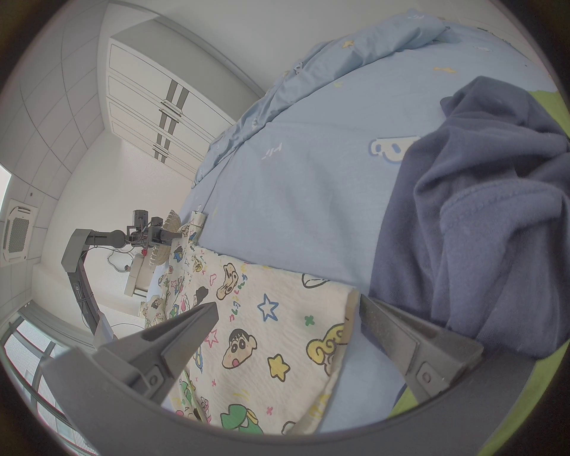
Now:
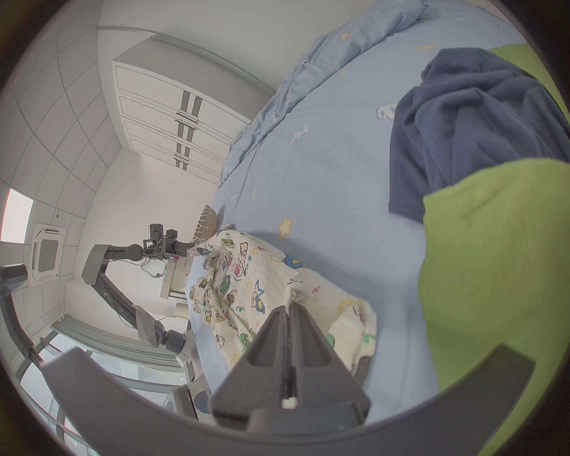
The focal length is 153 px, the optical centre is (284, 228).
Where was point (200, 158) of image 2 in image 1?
[180, 152]
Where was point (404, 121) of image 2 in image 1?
[419, 186]
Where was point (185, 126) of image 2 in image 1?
[168, 117]
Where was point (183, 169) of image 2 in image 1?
[161, 162]
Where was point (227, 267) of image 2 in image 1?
[178, 294]
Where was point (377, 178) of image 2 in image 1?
[353, 261]
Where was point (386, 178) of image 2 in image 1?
[365, 266]
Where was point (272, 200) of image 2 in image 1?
[227, 233]
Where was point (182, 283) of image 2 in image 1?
[148, 281]
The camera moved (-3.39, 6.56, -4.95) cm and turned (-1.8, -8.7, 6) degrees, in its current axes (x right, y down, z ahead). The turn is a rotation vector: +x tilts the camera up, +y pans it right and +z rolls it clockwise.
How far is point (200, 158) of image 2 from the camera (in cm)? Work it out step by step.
In image 1: (180, 152)
Lens distortion: too large to triangulate
Depth by eye ≈ 174.0 cm
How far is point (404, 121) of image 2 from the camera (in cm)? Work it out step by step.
In image 1: (419, 186)
Lens distortion: too large to triangulate
Depth by eye ≈ 10.0 cm
